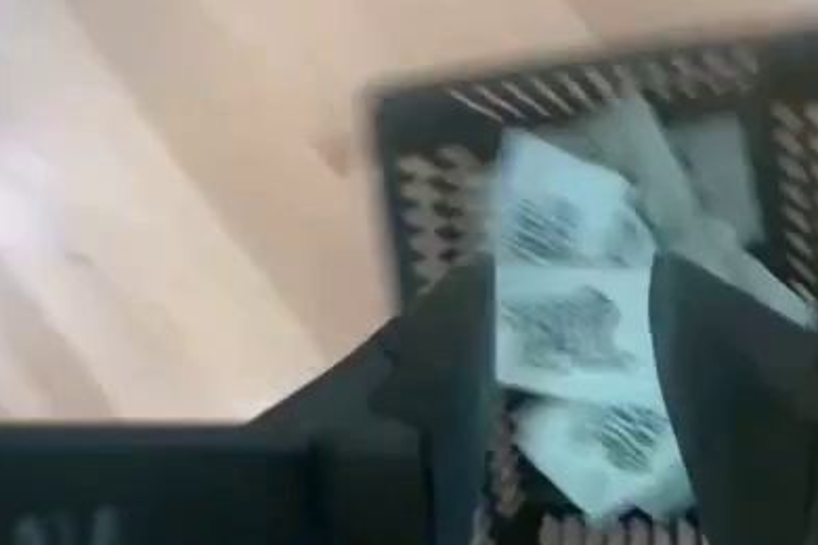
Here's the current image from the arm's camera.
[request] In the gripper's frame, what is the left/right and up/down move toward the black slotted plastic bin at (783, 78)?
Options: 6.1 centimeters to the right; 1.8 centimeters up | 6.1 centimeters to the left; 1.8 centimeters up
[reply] 6.1 centimeters to the right; 1.8 centimeters up
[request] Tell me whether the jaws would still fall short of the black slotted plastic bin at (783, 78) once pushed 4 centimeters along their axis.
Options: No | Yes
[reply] Yes
